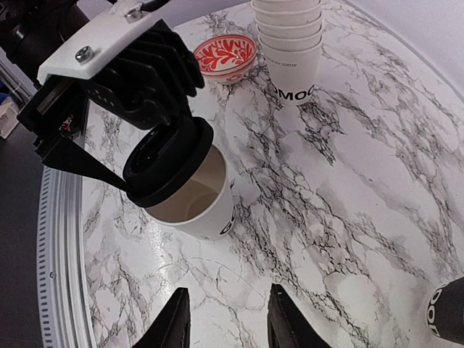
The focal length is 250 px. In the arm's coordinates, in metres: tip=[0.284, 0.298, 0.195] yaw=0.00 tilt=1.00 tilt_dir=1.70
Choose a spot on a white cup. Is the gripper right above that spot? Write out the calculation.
White cup: at (200, 209)
Going straight down, the gripper lands at: (261, 302)
Offset right in the picture ≈ -0.043 m
Offset up in the picture ≈ 0.080 m
Picture right, in the arm's axes = (cos(yaw), sin(yaw)) = (cos(0.00), sin(0.00)) = (1.000, 0.000)
Picture up, in the arm's axes = (-sin(yaw), cos(yaw)) = (0.000, 1.000)
Move = offset right · picture right + offset up · picture up = -0.043 · (1.000, 0.000) + 0.080 · (0.000, 1.000) = (-0.043, 0.080) m
New position = tip + move = (0.284, 0.298) + (-0.043, 0.080) = (0.241, 0.378) m
Length of the move = √((-0.043)² + 0.080²) = 0.091 m
Lined up (within 0.02 m)? 0.091 ≥ 0.02, so no
